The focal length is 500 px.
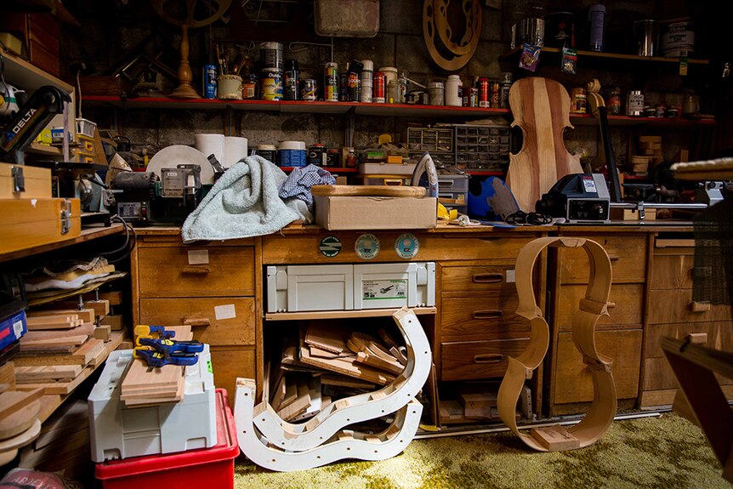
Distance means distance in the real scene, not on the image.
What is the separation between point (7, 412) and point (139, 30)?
2577mm

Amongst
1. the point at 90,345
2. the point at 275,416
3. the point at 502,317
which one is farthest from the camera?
the point at 502,317

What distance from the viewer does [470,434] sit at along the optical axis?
230cm

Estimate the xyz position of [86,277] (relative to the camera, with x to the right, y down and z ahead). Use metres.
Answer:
(-1.02, 0.12, 1.83)

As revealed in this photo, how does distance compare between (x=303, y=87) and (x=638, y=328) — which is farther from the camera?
(x=303, y=87)

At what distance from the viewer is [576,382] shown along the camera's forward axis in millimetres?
2465

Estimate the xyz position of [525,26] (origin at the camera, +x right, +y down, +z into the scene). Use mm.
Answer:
(1017, -1388, 3203)

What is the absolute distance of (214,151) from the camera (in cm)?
273

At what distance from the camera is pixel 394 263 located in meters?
2.31

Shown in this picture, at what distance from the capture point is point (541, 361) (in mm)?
2168

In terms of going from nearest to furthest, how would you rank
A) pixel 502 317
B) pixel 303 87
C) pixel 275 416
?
pixel 275 416 < pixel 502 317 < pixel 303 87

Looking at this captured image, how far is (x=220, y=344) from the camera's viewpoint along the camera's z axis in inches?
86.3

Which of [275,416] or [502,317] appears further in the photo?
[502,317]

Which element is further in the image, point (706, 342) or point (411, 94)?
point (411, 94)

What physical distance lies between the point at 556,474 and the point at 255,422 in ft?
3.98

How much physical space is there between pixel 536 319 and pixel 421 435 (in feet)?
2.41

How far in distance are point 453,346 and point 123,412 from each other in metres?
1.43

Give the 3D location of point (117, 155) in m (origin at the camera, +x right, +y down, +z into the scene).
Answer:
(-1.27, -0.45, 2.55)

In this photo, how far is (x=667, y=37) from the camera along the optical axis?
11.2 feet

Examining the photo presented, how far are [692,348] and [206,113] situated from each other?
2.87 metres

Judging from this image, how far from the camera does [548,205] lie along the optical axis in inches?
107

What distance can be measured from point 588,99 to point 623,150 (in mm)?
556

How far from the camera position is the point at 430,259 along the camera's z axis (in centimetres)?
235
